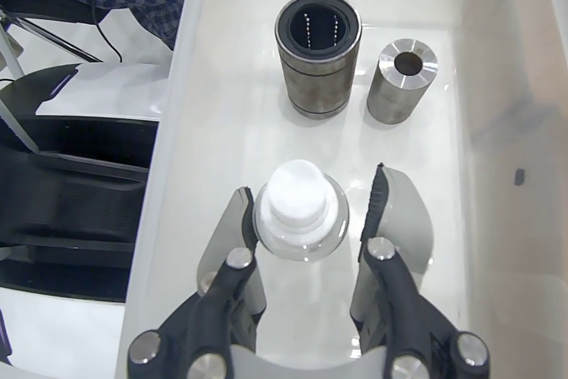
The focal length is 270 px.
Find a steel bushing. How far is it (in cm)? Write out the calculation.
Position in the image: (403, 81)
Opposite edges: (373, 117), (422, 42)
Apparent span = sqrt((422 - 373)**2 + (117 - 42)**2) = 90 px
Actual span ~ 6.1 cm
Distance = focal length * actual span / apparent span = 270 * 6.1 / 90 = 18.3 cm
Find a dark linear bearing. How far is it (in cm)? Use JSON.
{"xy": [318, 62], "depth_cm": 15.2}
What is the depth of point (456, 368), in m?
0.063
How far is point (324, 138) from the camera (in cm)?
21.8
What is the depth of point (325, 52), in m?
0.153
